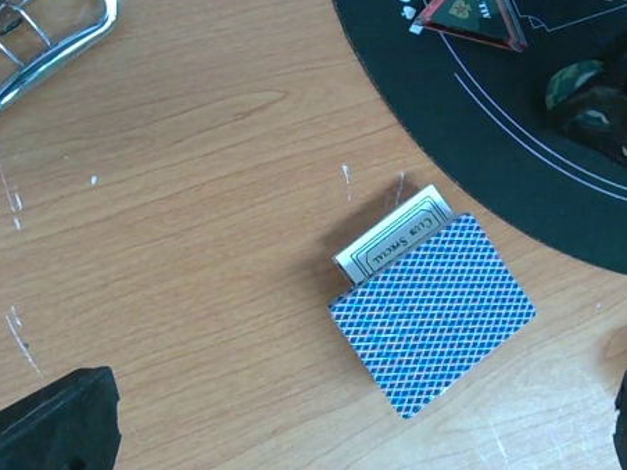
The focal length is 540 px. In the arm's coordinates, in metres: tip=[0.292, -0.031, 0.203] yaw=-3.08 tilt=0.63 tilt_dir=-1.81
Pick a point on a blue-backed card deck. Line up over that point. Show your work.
Blue-backed card deck: at (422, 320)
Going straight down, the gripper lands at: (288, 333)
Gap right in the image ≈ 0.060 m
Gap up in the image ≈ 0.007 m
Image right, in the arm's axes = (cos(yaw), sin(yaw)) = (cos(-3.08), sin(-3.08)) = (-0.998, -0.062)
Image up, in the arm's axes = (-sin(yaw), cos(yaw)) = (0.062, -0.998)
Move = gap right × image right + gap up × image up = 0.060 × (-0.998, -0.062) + 0.007 × (0.062, -0.998) = (-0.059, -0.011) m
Goal = tip + move = (0.292, -0.031) + (-0.059, -0.011) = (0.233, -0.042) m
Length of the move = √((-0.059)² + (-0.011)²) = 0.060 m
Lined up before moving (within 0.02 m)? 0.060 ≥ 0.02, so no
